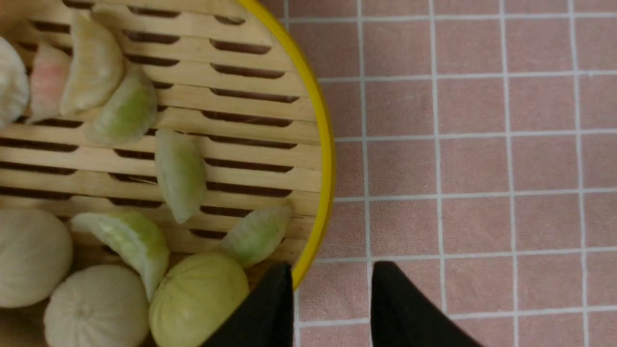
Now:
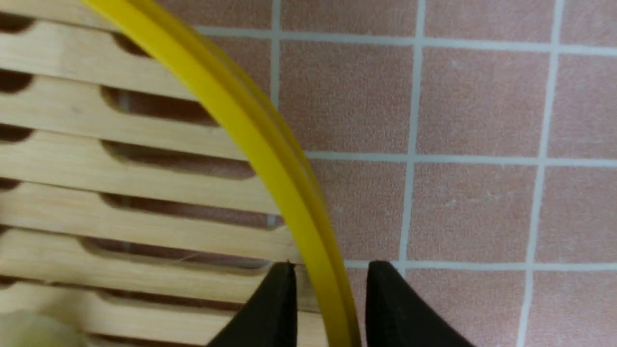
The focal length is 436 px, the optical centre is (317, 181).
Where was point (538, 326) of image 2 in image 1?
[448, 173]
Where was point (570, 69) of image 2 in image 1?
[441, 27]
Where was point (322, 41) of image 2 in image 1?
[310, 22]
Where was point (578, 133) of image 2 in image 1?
[452, 60]
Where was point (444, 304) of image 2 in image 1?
[390, 161]
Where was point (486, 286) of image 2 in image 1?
[413, 149]
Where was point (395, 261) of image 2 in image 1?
[360, 137]
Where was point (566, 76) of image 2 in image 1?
[440, 31]
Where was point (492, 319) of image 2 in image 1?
[419, 169]
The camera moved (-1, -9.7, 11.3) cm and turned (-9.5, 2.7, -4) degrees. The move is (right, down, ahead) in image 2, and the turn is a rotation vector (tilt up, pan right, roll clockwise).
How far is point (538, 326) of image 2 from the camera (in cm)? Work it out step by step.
Match in image 1: (448, 173)
Lens distortion: small
With the camera's turn undone = (448, 173) rotated by (9.5, -2.7, 4) degrees = (430, 109)
Parallax in y = 109 − 326 = -217 px
Pixels from centre = 109 − 181 = -72 px
Depth = (focal length × move down − pixels from centre × move ahead) / parallax = (436 × (-9.7) − (-72) × 11.3) / (-217) = (-4229.2 − (-813.6)) / (-217) = -3415.6 / (-217) = 15.7 cm
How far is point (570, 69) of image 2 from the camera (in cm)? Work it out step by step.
Match in image 1: (441, 27)
Lens distortion: small
With the camera's turn undone = (441, 27) rotated by (9.5, -2.7, 4) degrees = (441, -48)
Parallax in x = 441 − 570 = -129 px
Pixels from centre = 441 − 317 = 124 px
Depth = (focal length × move right − pixels from centre × move ahead) / parallax = (436 × (-1) − 124 × 11.3) / (-129) = (-436 − 1401.2) / (-129) = -1837.2 / (-129) = 14.2 cm
